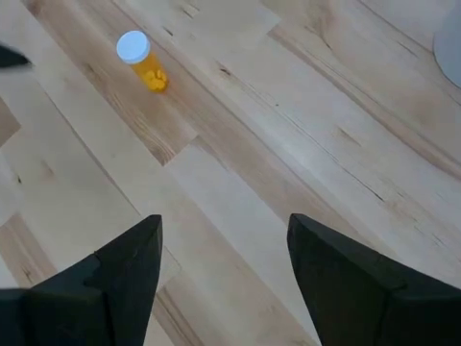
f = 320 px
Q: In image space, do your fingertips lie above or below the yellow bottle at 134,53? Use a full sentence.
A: In the photo, the fingertips are below the yellow bottle at 134,53.
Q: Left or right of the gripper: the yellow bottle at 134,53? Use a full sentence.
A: In this image, the yellow bottle at 134,53 sits on the gripper's left.
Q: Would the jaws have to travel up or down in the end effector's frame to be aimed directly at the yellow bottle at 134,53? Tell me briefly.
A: You'd move up.
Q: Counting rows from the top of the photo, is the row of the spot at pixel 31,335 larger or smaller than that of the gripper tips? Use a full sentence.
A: The row number is larger for the spot at pixel 31,335.
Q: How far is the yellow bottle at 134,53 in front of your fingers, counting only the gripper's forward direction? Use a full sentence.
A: Counting only the direction the gripper points, the yellow bottle at 134,53 is ahead of the jaw tips by 180 mm.
